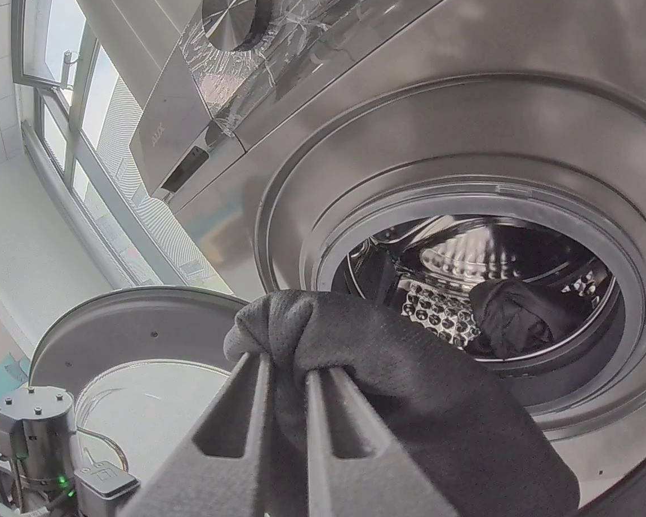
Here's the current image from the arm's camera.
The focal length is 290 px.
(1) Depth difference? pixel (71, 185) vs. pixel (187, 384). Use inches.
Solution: 86.8
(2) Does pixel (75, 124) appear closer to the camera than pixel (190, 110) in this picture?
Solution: no
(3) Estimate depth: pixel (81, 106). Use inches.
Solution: 62.9
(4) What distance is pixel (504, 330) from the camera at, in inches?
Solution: 14.8
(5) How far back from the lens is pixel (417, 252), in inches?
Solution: 24.6
